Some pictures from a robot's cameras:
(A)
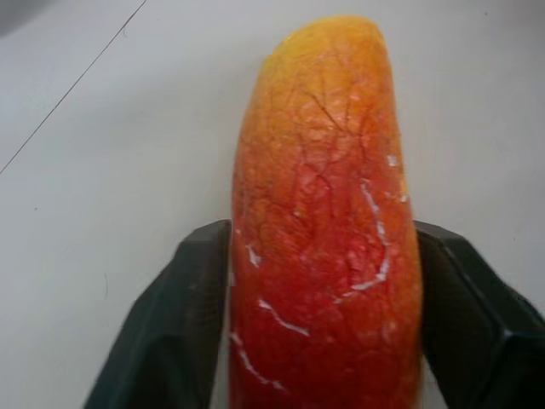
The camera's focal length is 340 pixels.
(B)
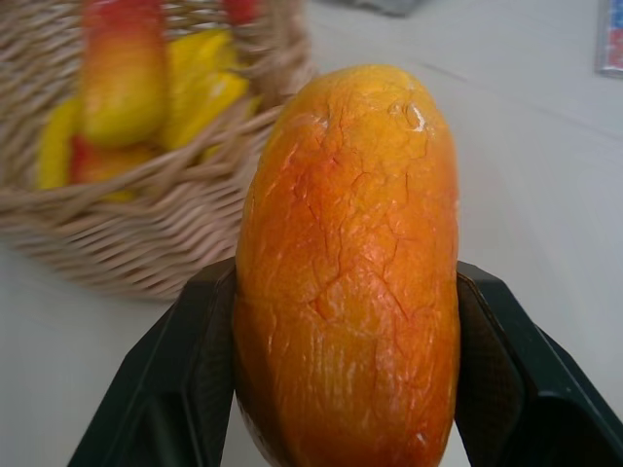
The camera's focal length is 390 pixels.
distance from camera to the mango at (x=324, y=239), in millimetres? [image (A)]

66

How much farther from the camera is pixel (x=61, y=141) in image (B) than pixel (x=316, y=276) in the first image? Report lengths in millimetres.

156

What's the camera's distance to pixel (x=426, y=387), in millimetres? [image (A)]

78

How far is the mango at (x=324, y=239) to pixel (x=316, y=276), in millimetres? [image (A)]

7

